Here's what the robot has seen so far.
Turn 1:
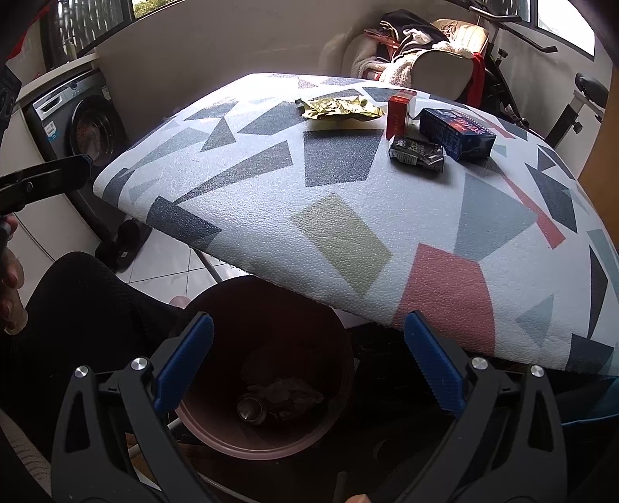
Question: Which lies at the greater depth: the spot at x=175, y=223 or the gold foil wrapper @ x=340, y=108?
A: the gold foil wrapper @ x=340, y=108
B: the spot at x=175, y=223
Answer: A

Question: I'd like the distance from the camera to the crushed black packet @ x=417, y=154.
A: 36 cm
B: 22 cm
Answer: B

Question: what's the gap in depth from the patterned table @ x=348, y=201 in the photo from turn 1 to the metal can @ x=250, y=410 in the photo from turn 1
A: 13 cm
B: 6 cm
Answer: A

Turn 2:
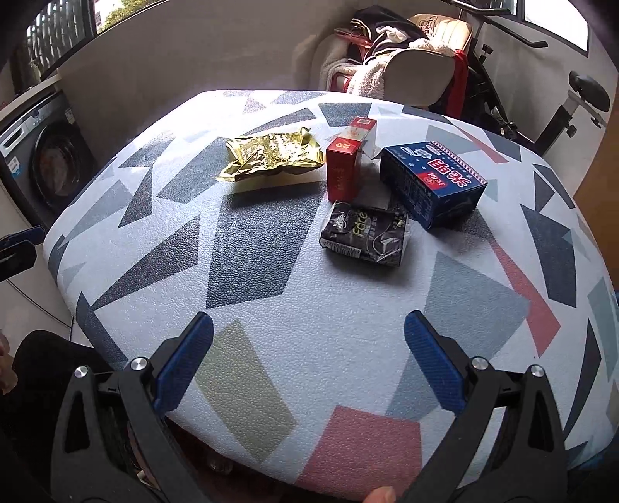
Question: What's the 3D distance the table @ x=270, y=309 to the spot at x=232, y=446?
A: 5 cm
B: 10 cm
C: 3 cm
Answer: B

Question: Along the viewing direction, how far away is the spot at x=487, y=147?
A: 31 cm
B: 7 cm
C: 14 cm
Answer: A

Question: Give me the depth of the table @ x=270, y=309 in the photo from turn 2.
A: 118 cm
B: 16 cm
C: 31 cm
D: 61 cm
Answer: B

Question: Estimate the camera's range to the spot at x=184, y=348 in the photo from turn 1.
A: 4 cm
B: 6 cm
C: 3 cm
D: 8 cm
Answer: D

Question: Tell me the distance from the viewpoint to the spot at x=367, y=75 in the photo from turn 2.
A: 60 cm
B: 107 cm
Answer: A

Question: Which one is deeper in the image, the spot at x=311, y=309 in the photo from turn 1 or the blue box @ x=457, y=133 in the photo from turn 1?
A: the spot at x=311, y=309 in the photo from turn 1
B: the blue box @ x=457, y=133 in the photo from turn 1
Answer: A

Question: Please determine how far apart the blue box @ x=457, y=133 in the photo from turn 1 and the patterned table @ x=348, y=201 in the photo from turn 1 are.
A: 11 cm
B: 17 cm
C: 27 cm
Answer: B

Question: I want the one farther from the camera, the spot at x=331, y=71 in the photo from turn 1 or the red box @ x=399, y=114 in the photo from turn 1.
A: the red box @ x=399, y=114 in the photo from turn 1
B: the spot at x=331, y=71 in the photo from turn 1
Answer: B

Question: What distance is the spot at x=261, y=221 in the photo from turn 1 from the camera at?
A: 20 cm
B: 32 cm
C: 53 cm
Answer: A

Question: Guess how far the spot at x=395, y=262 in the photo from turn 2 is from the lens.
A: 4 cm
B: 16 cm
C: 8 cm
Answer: B

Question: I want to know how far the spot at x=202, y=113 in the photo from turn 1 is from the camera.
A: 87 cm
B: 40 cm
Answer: B

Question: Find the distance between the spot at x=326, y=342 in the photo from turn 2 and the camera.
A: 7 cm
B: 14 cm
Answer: B

